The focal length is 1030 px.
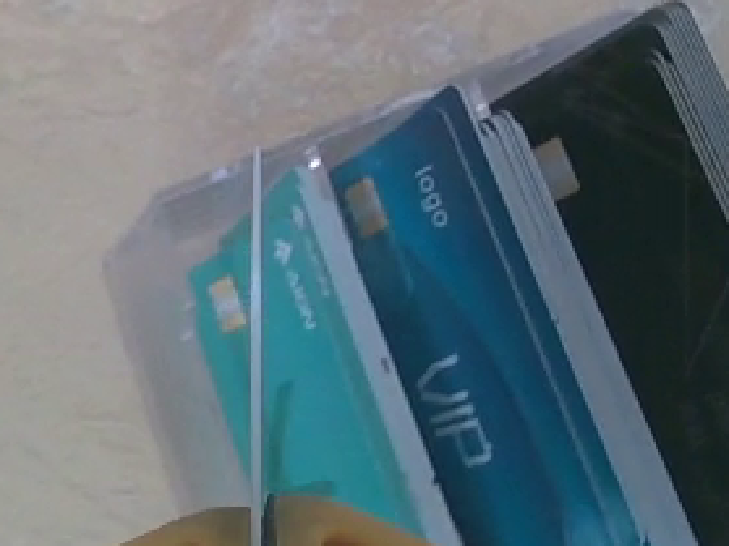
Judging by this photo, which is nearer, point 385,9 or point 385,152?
point 385,152

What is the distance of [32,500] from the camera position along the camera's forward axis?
0.773 ft

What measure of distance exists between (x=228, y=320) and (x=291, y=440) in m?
0.030

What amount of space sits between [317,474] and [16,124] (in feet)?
0.382

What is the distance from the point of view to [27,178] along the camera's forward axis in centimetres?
24.6

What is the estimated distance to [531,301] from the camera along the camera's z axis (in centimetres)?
18.5

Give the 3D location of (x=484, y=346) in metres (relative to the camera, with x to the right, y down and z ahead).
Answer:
(0.021, 0.013, 0.192)

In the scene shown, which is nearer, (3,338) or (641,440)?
(641,440)

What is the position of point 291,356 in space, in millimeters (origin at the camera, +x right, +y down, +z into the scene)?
(-15, 16, 204)

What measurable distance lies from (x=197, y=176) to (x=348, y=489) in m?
0.088

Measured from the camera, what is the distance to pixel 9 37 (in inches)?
9.85

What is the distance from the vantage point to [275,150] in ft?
0.748

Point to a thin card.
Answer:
(262, 348)

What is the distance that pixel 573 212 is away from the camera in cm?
19.7

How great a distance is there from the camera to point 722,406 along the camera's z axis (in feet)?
0.609

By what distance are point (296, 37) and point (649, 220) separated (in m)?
0.107

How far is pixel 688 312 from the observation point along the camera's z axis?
18.7 centimetres

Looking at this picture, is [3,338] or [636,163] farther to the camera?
[3,338]
